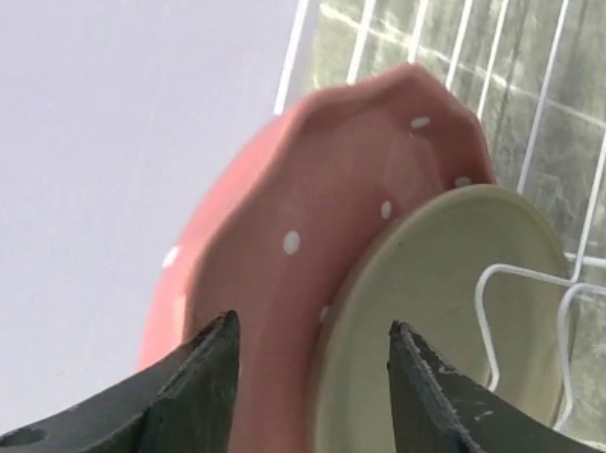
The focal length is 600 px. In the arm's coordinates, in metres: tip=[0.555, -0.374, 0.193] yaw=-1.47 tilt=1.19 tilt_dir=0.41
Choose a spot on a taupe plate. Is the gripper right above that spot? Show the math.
Taupe plate: at (416, 277)
Spot straight below the gripper: (469, 351)
Offset right in the picture: about -0.004 m
Offset up in the picture: about 0.023 m
Picture right, in the arm's axes = (cos(yaw), sin(yaw)) = (cos(-1.47), sin(-1.47)) = (0.101, -0.995)
Picture up, in the arm's axes = (-sin(yaw), cos(yaw)) = (0.995, 0.101)
Move = offset right * picture right + offset up * picture up = -0.004 * (0.101, -0.995) + 0.023 * (0.995, 0.101) = (0.022, 0.006) m
Target = tip + move = (0.555, -0.374) + (0.022, 0.006) = (0.577, -0.368) m
Distance to move = sqrt(0.022^2 + 0.006^2) = 0.023 m
Lined up (within 0.02 m)? 0.023 >= 0.02, so no
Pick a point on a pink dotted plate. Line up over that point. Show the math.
Pink dotted plate: at (358, 155)
Spot straight below the gripper: (469, 351)
Offset right in the picture: about -0.005 m
Offset up in the picture: about 0.057 m
Picture right, in the arm's axes = (cos(yaw), sin(yaw)) = (cos(-1.47), sin(-1.47)) = (0.101, -0.995)
Picture up, in the arm's axes = (-sin(yaw), cos(yaw)) = (0.995, 0.101)
Move = offset right * picture right + offset up * picture up = -0.005 * (0.101, -0.995) + 0.057 * (0.995, 0.101) = (0.056, 0.011) m
Target = tip + move = (0.555, -0.374) + (0.056, 0.011) = (0.611, -0.363) m
Distance to move = sqrt(0.056^2 + 0.011^2) = 0.057 m
Lined up to begin with (within 0.02 m)? 0.057 >= 0.02, so no
